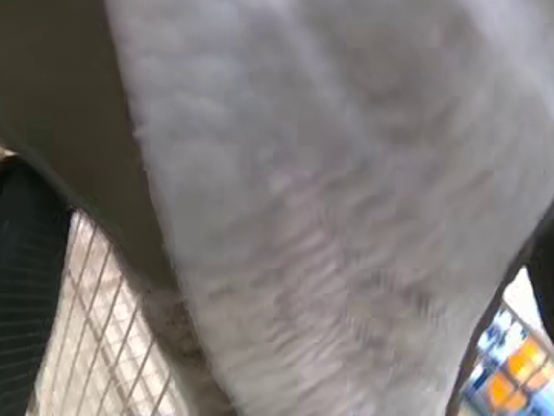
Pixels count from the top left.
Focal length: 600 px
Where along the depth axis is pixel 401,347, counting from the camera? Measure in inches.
3.8 inches
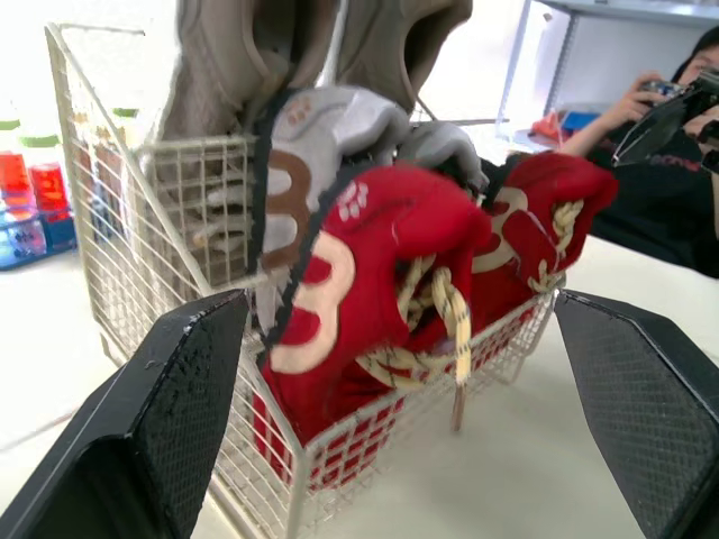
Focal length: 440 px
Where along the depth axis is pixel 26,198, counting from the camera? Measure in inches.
15.6 inches
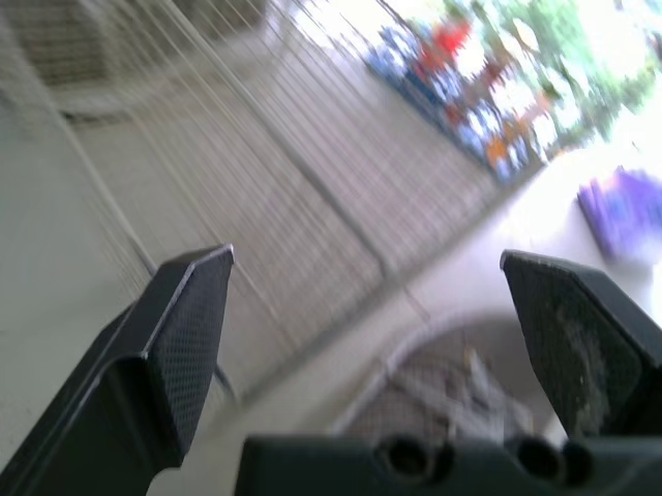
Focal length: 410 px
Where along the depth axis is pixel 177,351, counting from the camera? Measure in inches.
2.7 inches
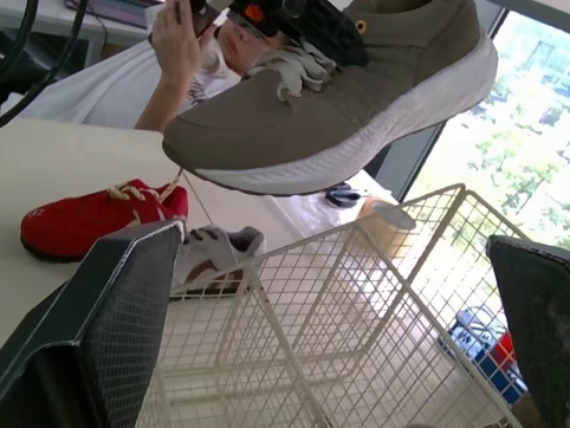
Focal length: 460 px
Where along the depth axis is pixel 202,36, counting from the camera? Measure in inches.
32.5 inches
